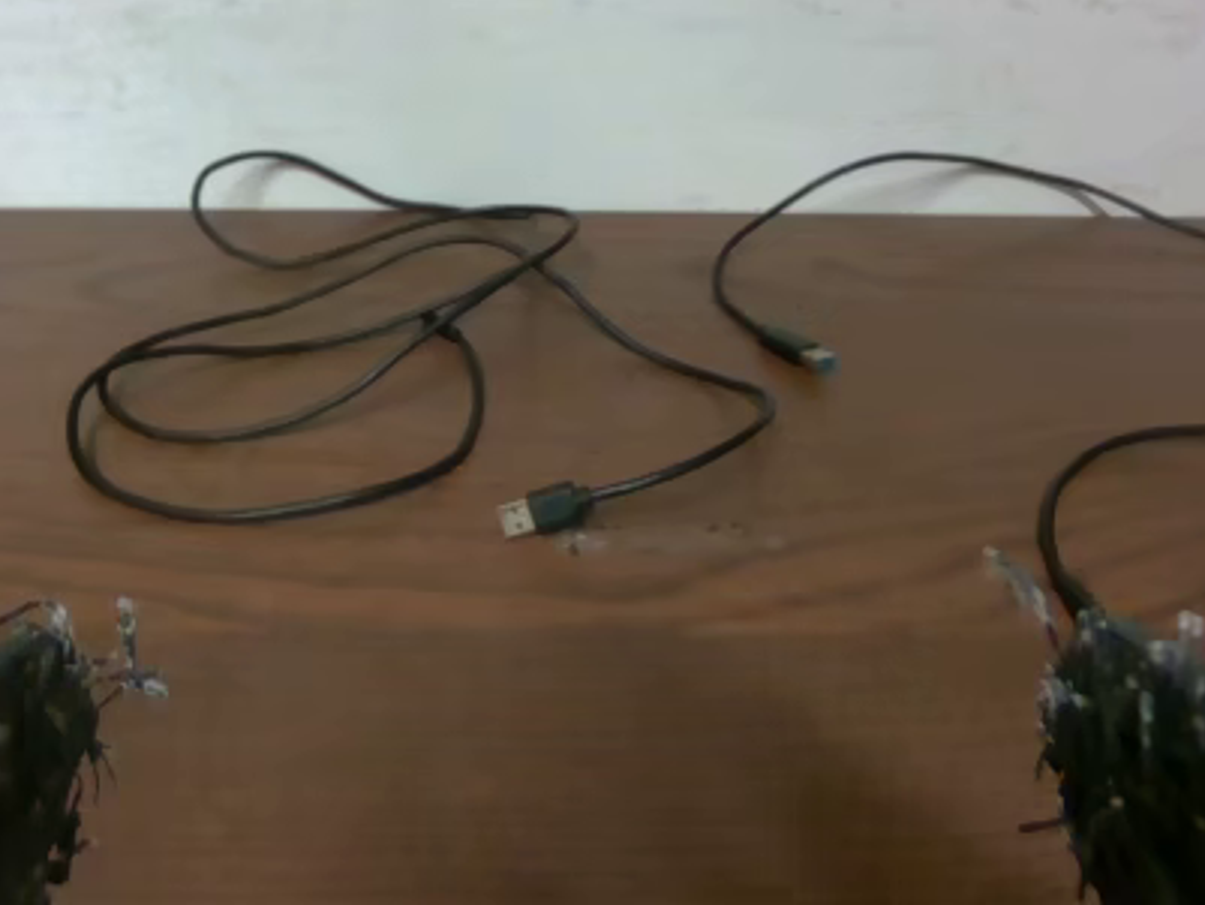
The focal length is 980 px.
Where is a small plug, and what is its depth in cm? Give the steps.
Position in the image: (557, 509)
Opposite edges: (504, 521), (591, 499)
Size in pixels = √((591 - 504)² + (521 - 499)²) = 90 px
Physical size ≈ 3.4 cm
Depth = focal length × physical size / size in pixels = 980 × 3.4 / 90 = 37.0 cm
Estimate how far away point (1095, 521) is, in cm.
37.1
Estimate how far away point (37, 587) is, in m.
0.336
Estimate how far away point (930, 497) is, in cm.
38.3
